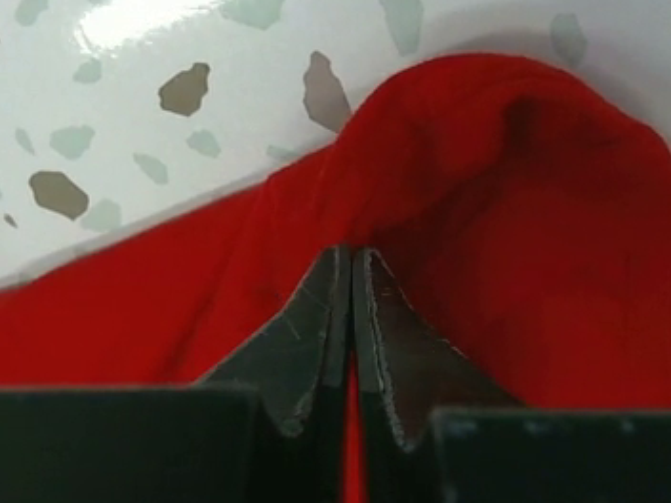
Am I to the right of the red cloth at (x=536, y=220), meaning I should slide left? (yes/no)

No.

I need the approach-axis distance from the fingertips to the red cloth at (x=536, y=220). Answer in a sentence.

The approach depth from the fingertips to the red cloth at (x=536, y=220) is about 1.8 cm.

